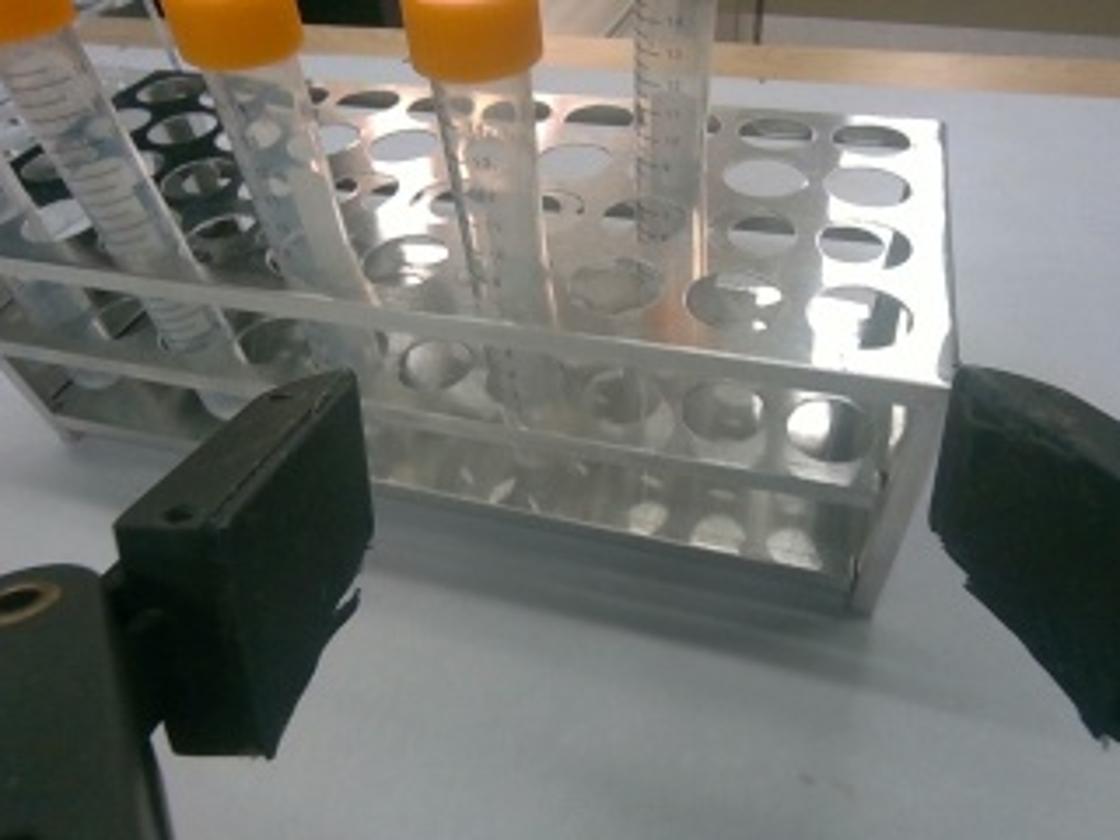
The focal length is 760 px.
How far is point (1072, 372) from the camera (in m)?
0.229
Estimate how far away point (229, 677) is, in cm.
6.9
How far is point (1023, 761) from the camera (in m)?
0.152
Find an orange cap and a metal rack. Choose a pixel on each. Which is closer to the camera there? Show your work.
Orange cap: at (470, 36), depth ~ 11.1 cm
Metal rack: at (750, 348), depth ~ 13.6 cm
Depths: 11.1 < 13.6
Answer: orange cap
